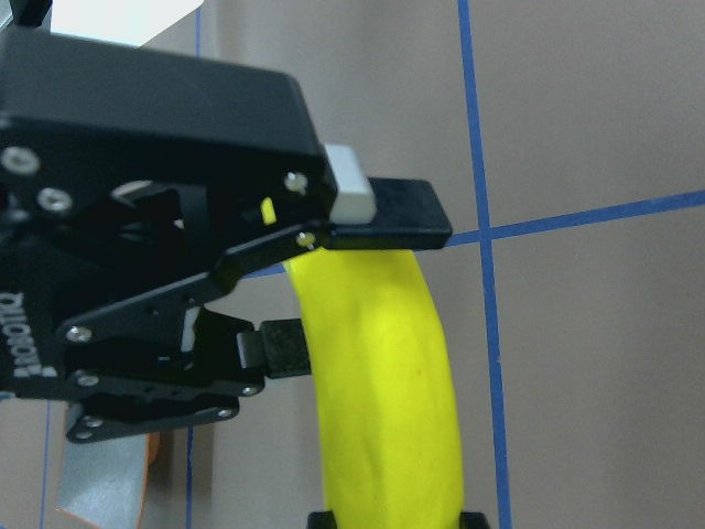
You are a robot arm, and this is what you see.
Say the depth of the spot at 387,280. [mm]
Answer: 151 millimeters
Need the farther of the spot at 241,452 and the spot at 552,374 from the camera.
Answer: the spot at 241,452
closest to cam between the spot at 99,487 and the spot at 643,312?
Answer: the spot at 643,312
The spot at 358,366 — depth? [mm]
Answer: 145 millimeters
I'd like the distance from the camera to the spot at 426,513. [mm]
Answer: 141 millimeters
